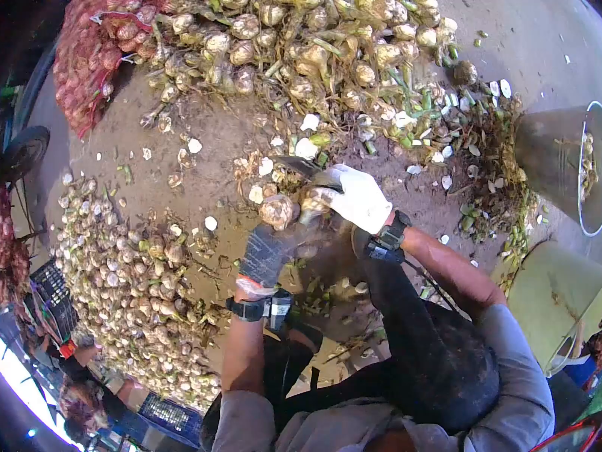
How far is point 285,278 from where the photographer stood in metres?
0.644

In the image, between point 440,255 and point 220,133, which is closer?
point 440,255

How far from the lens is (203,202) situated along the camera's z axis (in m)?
0.585

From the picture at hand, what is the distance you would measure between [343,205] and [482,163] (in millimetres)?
437

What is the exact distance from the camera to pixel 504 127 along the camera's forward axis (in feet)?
1.300

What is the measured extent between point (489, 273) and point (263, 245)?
0.732 metres

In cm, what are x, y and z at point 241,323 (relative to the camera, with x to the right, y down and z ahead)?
(-10.1, 15.9, 34.9)

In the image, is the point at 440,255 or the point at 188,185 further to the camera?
the point at 188,185

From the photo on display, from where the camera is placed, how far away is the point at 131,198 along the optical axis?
2.009 feet

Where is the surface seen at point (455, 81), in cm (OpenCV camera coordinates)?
(36.9, -36.5, 39.3)

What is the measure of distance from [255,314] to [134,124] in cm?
65.6

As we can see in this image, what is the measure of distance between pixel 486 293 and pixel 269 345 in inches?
22.64

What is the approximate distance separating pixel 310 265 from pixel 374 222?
12.08 inches

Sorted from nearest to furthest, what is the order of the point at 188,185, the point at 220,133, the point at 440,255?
the point at 440,255, the point at 220,133, the point at 188,185

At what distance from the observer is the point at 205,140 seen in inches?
20.70

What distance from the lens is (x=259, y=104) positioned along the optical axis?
0.474m

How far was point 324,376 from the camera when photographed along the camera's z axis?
78.2 centimetres

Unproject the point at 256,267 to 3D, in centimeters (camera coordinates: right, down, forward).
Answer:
(-6.7, 6.2, 34.0)

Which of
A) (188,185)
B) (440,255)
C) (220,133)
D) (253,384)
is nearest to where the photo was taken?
(440,255)

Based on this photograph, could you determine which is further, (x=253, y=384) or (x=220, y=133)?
(x=220, y=133)

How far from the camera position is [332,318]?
67.7cm

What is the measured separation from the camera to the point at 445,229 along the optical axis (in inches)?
21.50

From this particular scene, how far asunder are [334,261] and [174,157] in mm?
521
